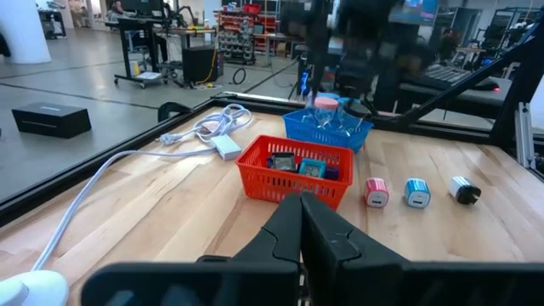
Which vertical line of a 3x3 composition grid lies farther from the pink block at column 375, row 191: left or right? Answer in JSON. Answer: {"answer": "left"}
To bring the white block at column 463, row 190 horizontally closer to the pink block at column 375, row 191, is moving it leftward in the image the wrong way? Answer in JSON. Answer: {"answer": "no"}
